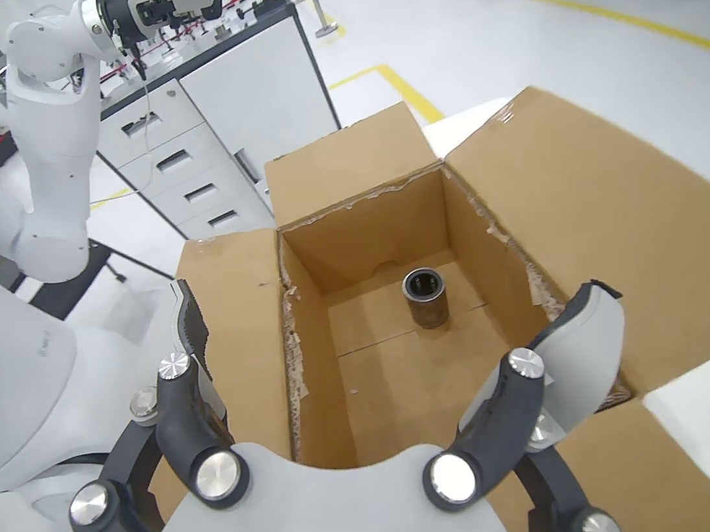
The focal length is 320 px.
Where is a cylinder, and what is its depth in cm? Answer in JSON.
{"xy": [424, 289], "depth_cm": 41.8}
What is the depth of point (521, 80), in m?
1.826
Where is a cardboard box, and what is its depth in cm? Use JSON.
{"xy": [323, 367], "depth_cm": 37.2}
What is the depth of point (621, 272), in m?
0.213
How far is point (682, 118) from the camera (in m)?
1.259
